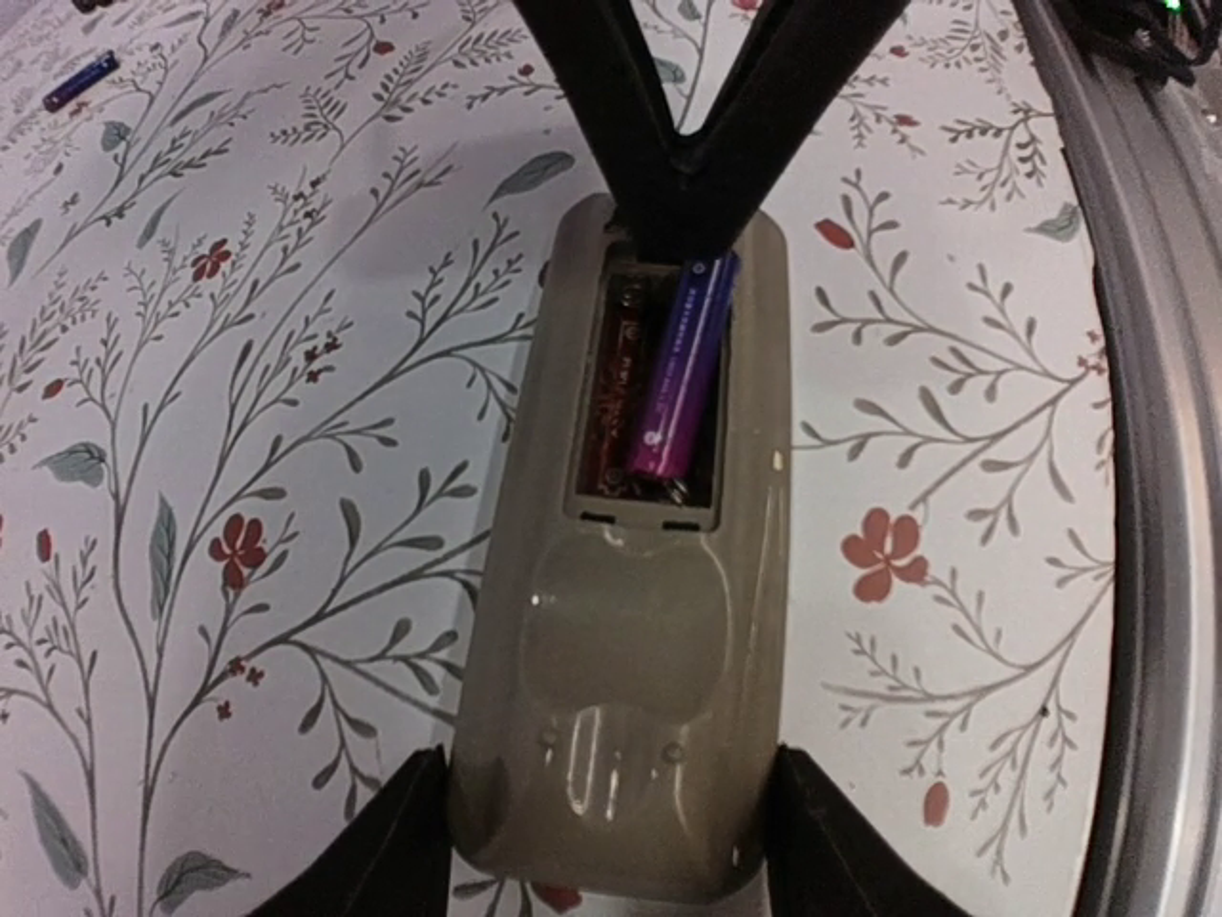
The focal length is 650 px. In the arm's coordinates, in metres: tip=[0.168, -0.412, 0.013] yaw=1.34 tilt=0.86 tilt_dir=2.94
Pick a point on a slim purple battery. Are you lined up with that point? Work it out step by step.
Slim purple battery: at (684, 363)
Where the gripper would land if it went straight down: (608, 779)
Error right in the image ~ 0.013 m
Error up in the image ~ 0.066 m
Image right, in the arm's axes = (cos(yaw), sin(yaw)) = (cos(1.34), sin(1.34)) = (0.229, 0.973)
Image up, in the arm's axes = (-sin(yaw), cos(yaw)) = (-0.973, 0.229)
Move = error right * image right + error up * image up = 0.013 * (0.229, 0.973) + 0.066 * (-0.973, 0.229) = (-0.061, 0.028) m
Goal = tip + move = (0.168, -0.412) + (-0.061, 0.028) = (0.107, -0.384) m
Length of the move = sqrt((-0.061)**2 + 0.028**2) = 0.067 m
Lined up (within 0.02 m)? 0.067 >= 0.02, so no
